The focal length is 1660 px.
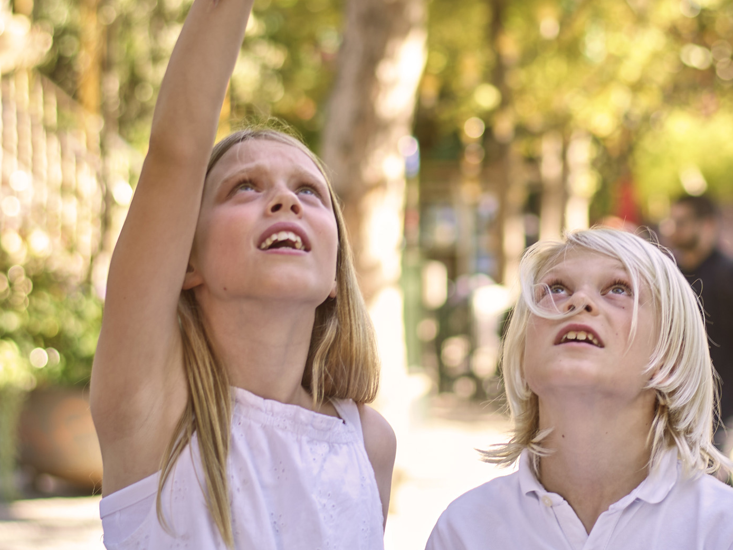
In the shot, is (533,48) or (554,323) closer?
(554,323)

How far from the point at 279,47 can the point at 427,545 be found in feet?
100

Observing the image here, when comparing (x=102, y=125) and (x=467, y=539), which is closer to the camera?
(x=467, y=539)

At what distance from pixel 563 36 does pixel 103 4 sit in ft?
18.7

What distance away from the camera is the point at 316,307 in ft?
8.45

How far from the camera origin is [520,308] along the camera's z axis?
2523 mm

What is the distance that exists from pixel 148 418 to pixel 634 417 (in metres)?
0.71

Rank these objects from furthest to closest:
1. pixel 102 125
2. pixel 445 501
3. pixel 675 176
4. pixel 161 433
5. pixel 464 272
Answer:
pixel 675 176 → pixel 464 272 → pixel 102 125 → pixel 445 501 → pixel 161 433

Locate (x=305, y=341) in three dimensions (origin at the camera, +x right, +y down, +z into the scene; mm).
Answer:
(-91, 99, 2500)

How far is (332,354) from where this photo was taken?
102 inches

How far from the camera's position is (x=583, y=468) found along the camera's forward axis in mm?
2413

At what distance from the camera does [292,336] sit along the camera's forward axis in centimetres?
247

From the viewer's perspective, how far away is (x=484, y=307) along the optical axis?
20138 mm

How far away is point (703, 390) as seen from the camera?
2.47 meters

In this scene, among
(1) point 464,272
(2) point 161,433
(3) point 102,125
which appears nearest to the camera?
(2) point 161,433

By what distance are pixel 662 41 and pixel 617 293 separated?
20.7 m

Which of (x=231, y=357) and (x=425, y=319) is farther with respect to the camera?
(x=425, y=319)

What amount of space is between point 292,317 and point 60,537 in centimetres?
772

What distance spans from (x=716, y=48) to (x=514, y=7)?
2650mm

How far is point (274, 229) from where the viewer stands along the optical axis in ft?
7.83

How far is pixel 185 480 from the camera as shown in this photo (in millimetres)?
2356

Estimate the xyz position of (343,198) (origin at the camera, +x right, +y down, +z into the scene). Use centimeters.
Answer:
(-13, -46, 992)

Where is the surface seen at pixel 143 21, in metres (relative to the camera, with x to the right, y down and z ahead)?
(-4.31, -4.91, 32.36)
